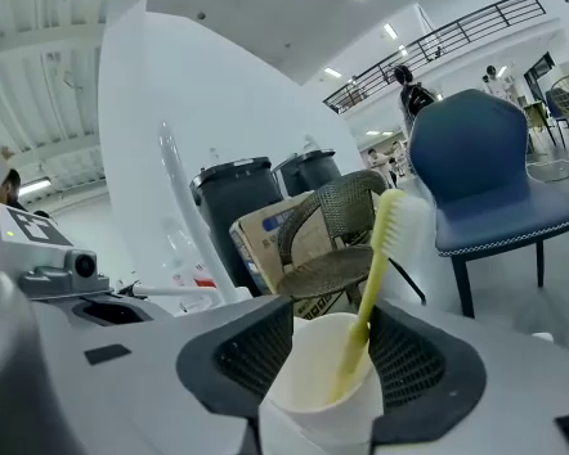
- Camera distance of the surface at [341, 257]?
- about 74.9 cm
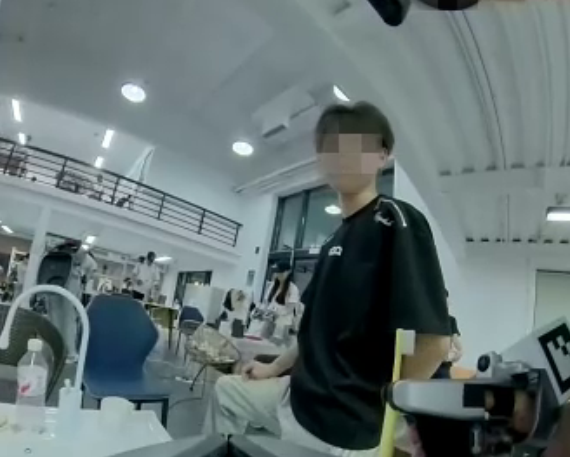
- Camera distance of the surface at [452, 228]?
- about 333.5 cm
